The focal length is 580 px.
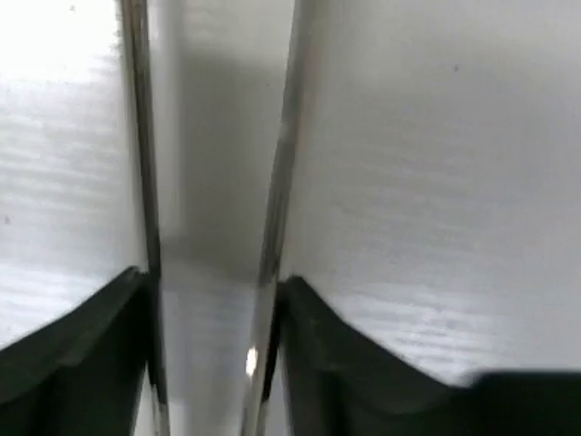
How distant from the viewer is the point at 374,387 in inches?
3.05

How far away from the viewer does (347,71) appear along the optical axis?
0.134 meters

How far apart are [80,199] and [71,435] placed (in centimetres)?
7.5

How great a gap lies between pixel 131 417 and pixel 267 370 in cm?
5.0

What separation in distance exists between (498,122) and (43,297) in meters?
0.123

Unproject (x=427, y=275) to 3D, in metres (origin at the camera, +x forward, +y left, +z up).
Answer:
(0.155, -0.035, -0.015)

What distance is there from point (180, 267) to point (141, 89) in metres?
0.046

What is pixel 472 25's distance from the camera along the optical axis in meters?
0.133

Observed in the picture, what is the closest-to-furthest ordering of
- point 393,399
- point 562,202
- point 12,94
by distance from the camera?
point 393,399 → point 12,94 → point 562,202

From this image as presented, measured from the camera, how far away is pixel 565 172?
14.7 cm

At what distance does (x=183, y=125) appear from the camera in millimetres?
136

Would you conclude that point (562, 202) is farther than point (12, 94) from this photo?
Yes

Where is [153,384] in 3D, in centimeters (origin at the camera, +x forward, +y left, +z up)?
(16.0, 3.8, -4.7)

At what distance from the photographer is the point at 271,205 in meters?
0.145

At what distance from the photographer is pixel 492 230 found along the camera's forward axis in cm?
15.2

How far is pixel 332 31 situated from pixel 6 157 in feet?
0.271

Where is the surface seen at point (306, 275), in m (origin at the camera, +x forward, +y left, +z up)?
(0.153, -0.004, -0.015)

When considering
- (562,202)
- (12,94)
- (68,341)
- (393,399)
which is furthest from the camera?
(562,202)

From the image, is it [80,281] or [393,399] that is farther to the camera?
[80,281]

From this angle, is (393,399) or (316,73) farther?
(316,73)

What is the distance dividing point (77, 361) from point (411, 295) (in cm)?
9.6

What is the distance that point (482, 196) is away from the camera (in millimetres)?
148

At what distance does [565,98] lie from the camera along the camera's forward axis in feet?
0.460
